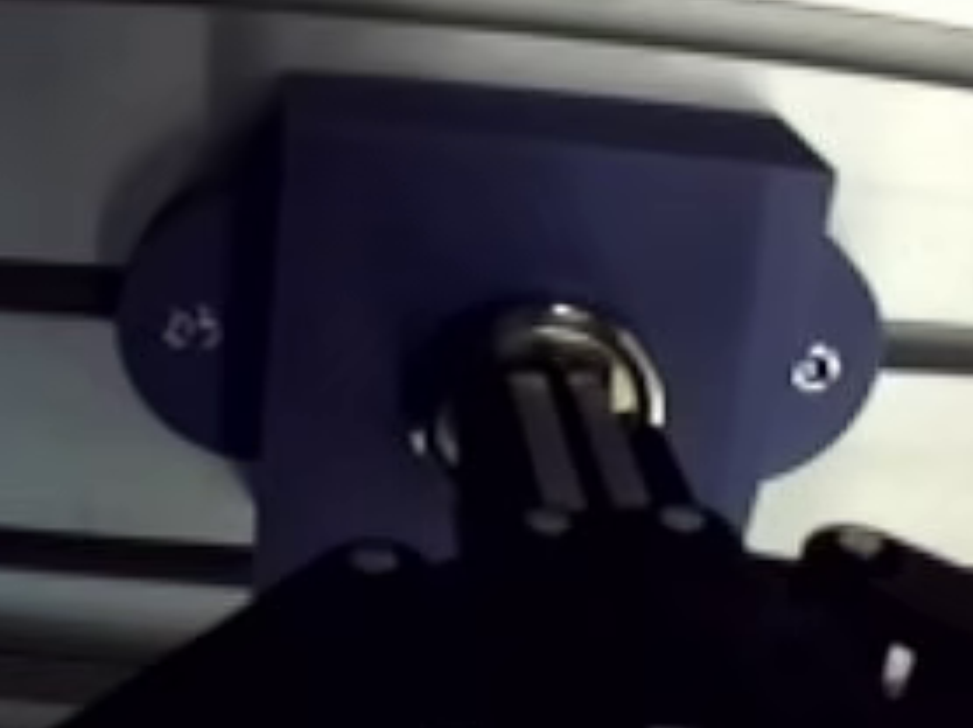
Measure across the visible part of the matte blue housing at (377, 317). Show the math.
Physical size ≈ 11.1 cm
Opposite edges: (121, 350), (850, 258)
Apparent size = √((850 − 121)² + (350 − 258)²) = 735 px
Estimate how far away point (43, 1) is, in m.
0.19
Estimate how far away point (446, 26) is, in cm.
18.8
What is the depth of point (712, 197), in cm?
17.2
